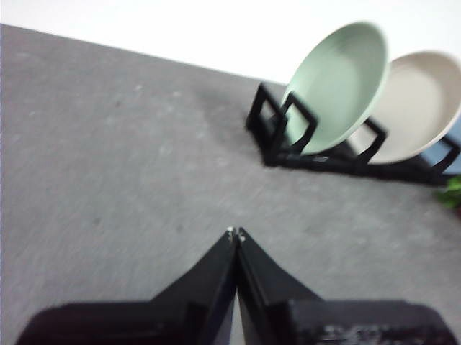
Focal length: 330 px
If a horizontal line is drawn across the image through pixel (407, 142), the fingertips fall below it.
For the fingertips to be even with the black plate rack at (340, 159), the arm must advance 363 millimetres.
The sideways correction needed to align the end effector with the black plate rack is 160 millimetres to the right.
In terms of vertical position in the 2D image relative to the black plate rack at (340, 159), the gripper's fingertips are further down.
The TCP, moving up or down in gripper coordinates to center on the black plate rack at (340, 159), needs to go 85 millimetres down.
